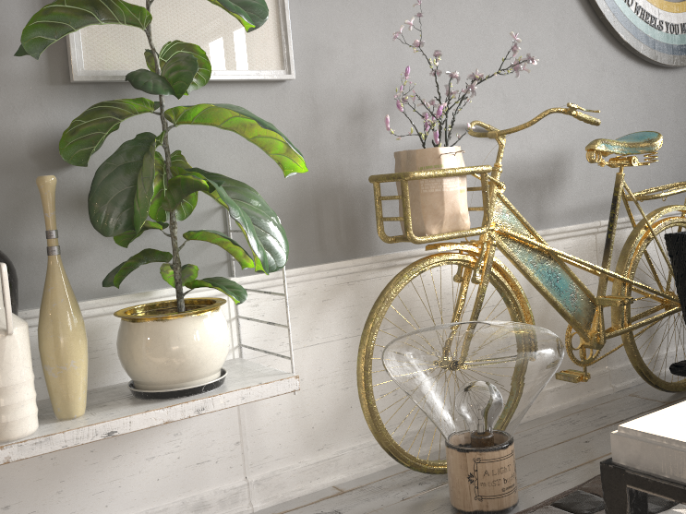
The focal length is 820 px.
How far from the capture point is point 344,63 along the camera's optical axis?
7.37 feet

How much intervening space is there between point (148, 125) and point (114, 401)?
0.65 m

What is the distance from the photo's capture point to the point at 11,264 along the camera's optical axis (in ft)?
5.44

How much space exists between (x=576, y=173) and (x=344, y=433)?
121cm

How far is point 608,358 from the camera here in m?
2.88

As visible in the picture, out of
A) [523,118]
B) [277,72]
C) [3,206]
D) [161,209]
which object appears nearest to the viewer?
[3,206]

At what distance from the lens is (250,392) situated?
1.78 meters

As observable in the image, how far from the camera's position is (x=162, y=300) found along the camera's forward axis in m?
1.96

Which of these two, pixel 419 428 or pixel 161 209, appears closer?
pixel 161 209

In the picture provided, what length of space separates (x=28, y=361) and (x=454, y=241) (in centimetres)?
134

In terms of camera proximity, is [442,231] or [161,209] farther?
[442,231]

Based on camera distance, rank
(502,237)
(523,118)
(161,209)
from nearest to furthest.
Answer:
(161,209)
(502,237)
(523,118)

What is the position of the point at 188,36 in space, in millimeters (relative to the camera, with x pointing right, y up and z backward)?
(-377, 540, -1971)

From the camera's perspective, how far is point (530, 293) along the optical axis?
2.66m

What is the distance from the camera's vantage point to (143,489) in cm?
197

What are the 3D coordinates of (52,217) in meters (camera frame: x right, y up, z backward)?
(-0.58, 0.08, -1.62)

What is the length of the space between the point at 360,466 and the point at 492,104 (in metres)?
1.17

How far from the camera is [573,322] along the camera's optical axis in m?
2.48

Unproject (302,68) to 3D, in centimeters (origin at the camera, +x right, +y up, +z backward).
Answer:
(-11, 51, -217)

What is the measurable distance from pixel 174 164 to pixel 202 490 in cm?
81

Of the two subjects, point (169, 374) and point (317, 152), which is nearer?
point (169, 374)

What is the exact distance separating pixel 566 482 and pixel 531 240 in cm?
67

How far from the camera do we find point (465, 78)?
8.18 feet
